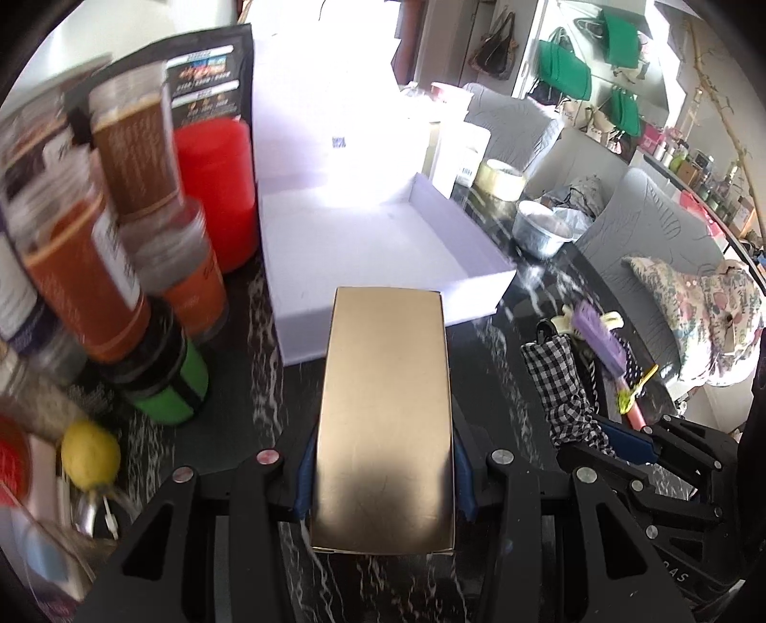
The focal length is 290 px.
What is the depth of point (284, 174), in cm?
31.1
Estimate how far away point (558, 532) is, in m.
0.057
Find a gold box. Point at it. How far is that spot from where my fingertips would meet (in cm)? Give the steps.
Where the fingertips would meet: pixel (381, 401), depth ~ 13.1 cm
Gold box: pixel (384, 487), depth ~ 8.1 cm
Forward = object depth - fingertip depth = 8.1 - 13.1 = -5.0 cm
Right of the fingertips ~ 0.1 cm
Down from the fingertips ~ 1.5 cm
Total distance = sqrt(forward**2 + right**2 + down**2) = sqrt((-5.0)**2 + 0.1**2 + 1.5**2) = 5.2 cm
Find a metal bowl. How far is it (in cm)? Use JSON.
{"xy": [538, 232], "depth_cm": 34.4}
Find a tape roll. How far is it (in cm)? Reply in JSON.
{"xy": [498, 178], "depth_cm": 47.1}
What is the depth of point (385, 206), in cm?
39.3
